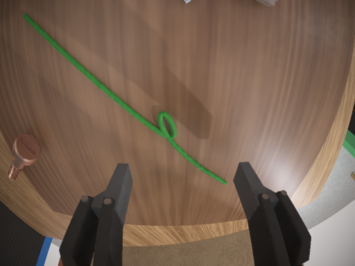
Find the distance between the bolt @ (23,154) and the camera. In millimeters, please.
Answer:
About 100 millimeters
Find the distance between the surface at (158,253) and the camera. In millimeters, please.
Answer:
About 445 millimeters
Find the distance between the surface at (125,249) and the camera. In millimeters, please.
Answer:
About 477 millimeters
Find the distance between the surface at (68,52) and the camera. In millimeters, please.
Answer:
About 84 millimeters
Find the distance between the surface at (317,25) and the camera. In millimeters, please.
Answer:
About 73 millimeters
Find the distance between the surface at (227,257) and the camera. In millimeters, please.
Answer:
About 374 millimeters
